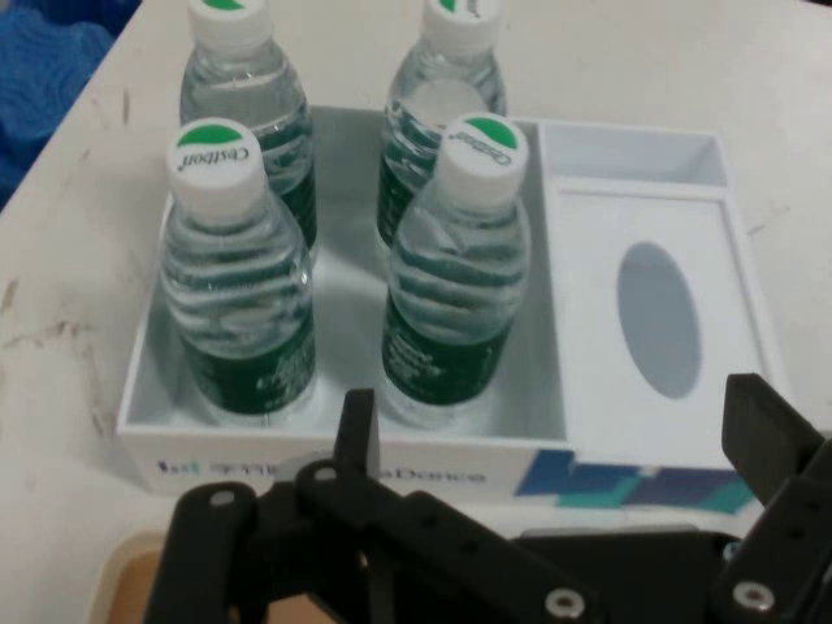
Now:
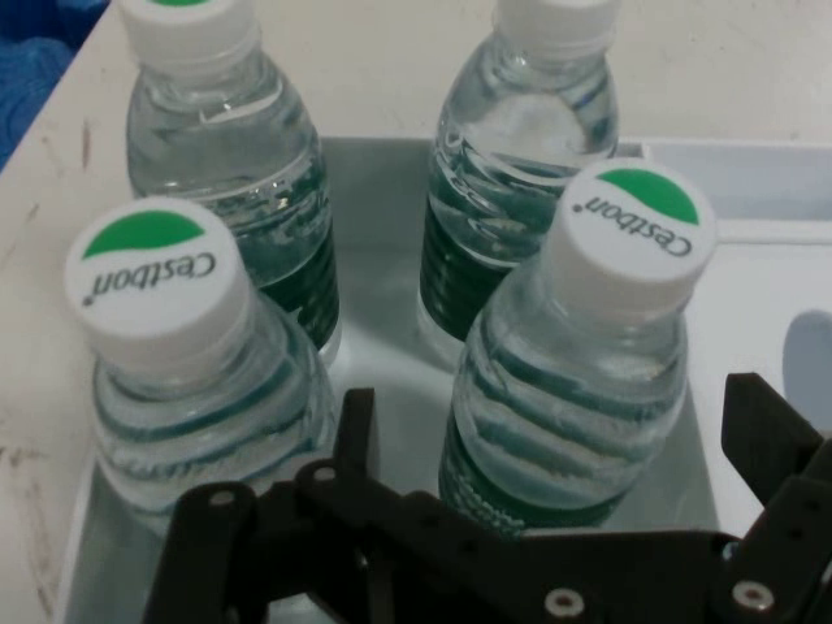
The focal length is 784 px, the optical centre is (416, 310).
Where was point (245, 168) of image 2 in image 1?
[259, 115]
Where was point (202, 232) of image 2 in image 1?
[241, 137]
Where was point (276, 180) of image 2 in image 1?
[277, 124]
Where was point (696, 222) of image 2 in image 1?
[514, 148]
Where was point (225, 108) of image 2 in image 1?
[248, 76]
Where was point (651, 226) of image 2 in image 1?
[490, 148]
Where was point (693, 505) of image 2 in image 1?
[548, 361]
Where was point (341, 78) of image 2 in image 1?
[327, 67]
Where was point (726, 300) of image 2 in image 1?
[584, 231]
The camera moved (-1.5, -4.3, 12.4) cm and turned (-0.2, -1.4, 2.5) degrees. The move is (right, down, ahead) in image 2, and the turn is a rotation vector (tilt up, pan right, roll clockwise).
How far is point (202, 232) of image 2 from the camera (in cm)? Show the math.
In image 1: (241, 137)
Lens distortion: small
Corrected for the turn = (241, 137) rotated by (0.2, 1.4, -2.5) degrees = (253, 142)
Disparity in y = 142 - 232 = -90 px
Pixels from centre = 142 - 310 = -168 px
Depth = (focal length * move down - pixels from centre * move ahead) / disparity = (784 * (-4.3) - (-168) * 12.4) / (-90) = (-3371.2 - (-2083.2)) / (-90) = -1288 / (-90) = 14.3 cm
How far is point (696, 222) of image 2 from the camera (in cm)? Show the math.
In image 1: (514, 148)
Lens distortion: small
Corrected for the turn = (514, 148) rotated by (0.2, 1.4, -2.5) degrees = (526, 140)
Disparity in x = 526 - 696 = -170 px
Pixels from centre = 526 - 416 = 110 px
Depth = (focal length * move right - pixels from centre * move ahead) / disparity = (784 * (-1.5) - 110 * 12.4) / (-170) = (-1176 - 1364) / (-170) = -2540 / (-170) = 14.9 cm
